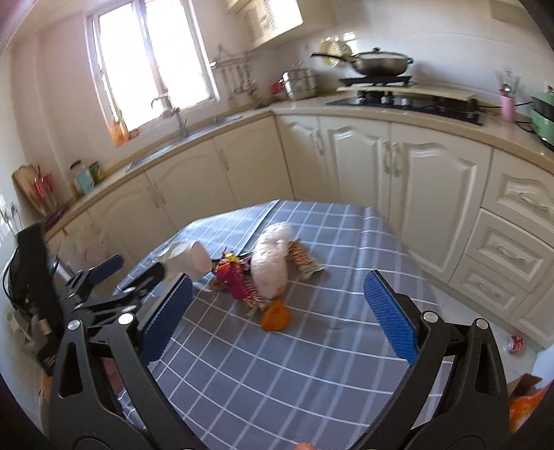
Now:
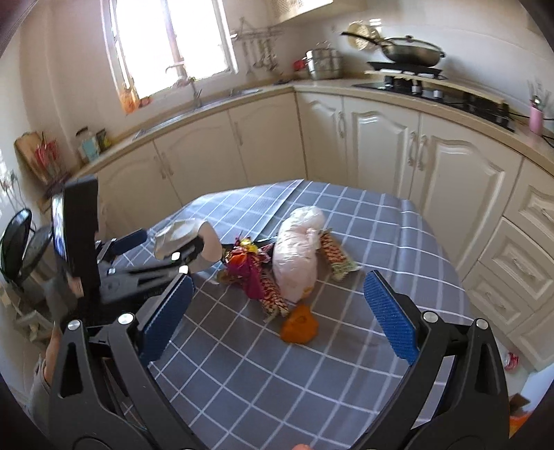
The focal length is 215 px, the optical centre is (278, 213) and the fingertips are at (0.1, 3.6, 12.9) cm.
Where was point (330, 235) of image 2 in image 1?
[299, 244]
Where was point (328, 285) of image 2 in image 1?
[298, 284]
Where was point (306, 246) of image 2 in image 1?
[274, 253]
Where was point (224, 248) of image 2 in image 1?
[214, 262]
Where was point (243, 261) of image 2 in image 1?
[227, 269]
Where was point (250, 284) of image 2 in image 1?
[234, 287]
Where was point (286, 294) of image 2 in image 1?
[262, 292]
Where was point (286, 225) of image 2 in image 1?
[261, 239]
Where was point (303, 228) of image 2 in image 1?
[274, 240]
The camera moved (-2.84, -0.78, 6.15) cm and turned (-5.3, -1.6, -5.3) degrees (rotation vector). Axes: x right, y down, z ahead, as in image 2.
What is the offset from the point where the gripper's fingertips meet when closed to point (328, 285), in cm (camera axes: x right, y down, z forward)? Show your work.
In image 1: (298, 284)
Lens distortion: too large to triangulate
Estimated depth ~ 22.4 cm
Right of the camera ~ 5.6 cm
Down from the camera ~ 7.9 cm
From the fingertips = (right, down, depth) - fingertips = (5.6, 7.9, 22.4) - (0.1, 3.6, 12.9) = (5.5, 4.3, 9.5) cm
Between the fingers? no
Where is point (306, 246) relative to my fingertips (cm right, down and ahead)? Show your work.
In image 1: (274, 253)
Lens distortion: small
Without the rotation = (274, 253) rotated by (5.3, 1.6, 5.3) degrees = (277, 232)
Parallax in x = 277 - 306 = -29 px
Pixels from centre = 277 - 278 = -1 px
Depth = (focal length * move right - pixels from centre * move ahead) / parallax = (215 * (-2.84) - (-1) * 6.15) / (-29) = (-610.6 - (-6.15)) / (-29) = -604.45 / (-29) = 20.8 cm
Right of the camera = (x - centre x) * depth / focal length = (306 - 278) * 20.8 / 215 = 2.7 cm
Down from the camera = (y - centre y) * depth / focal length = (246 - 213) * 20.8 / 215 = 3.2 cm
From the fingertips = (right, down, depth) - fingertips = (2.7, 3.2, 20.8) - (0.1, 3.6, 12.9) = (2.6, -0.4, 7.9) cm
Between the fingers? no
